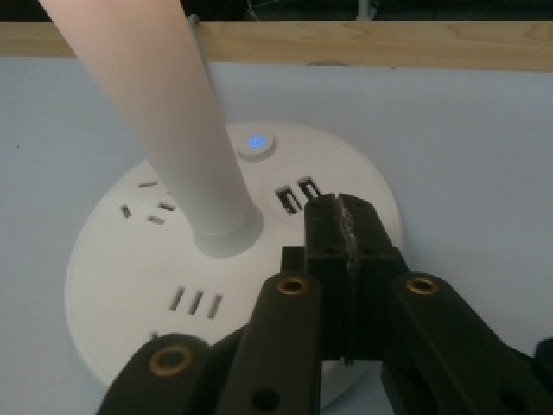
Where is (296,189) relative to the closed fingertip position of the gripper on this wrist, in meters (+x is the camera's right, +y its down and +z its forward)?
(-0.008, -0.013, 0.025)

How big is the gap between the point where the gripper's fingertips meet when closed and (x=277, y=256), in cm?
1.9

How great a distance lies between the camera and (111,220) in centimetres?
14.3

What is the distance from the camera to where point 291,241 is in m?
0.122

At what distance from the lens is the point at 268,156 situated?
0.489 feet

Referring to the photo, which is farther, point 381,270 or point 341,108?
point 341,108

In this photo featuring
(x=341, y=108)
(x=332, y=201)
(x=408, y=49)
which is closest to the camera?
(x=332, y=201)

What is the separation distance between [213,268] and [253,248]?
14 millimetres

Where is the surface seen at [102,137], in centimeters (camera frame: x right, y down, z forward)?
(-10.2, -4.2, 22.8)

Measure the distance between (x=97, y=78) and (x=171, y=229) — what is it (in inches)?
2.63

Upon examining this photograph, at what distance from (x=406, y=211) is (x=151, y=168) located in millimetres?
109

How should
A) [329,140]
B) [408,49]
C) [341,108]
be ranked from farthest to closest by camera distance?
[408,49] → [341,108] → [329,140]

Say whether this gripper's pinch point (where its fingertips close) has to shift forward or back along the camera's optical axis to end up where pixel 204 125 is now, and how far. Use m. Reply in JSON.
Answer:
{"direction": "back", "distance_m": 0.023}

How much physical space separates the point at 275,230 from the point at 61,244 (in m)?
0.114

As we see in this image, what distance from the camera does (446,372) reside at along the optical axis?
0.167 feet

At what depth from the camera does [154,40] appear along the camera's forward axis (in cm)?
7.1

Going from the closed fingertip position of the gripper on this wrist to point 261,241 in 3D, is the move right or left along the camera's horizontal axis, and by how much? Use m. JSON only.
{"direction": "left", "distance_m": 0.020}

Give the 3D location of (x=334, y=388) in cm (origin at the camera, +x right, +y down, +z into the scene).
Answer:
(1.4, 4.2, 8.7)

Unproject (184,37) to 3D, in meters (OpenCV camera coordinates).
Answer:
(-0.018, -0.034, 0.076)

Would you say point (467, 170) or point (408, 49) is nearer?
point (467, 170)

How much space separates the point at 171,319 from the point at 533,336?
0.118 m

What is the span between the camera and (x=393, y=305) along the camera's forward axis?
0.070m

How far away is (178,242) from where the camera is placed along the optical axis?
13.0cm

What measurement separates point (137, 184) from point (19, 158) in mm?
124

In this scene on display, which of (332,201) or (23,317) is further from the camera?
(23,317)

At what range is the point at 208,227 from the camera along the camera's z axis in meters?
0.115

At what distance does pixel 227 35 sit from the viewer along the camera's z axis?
327mm
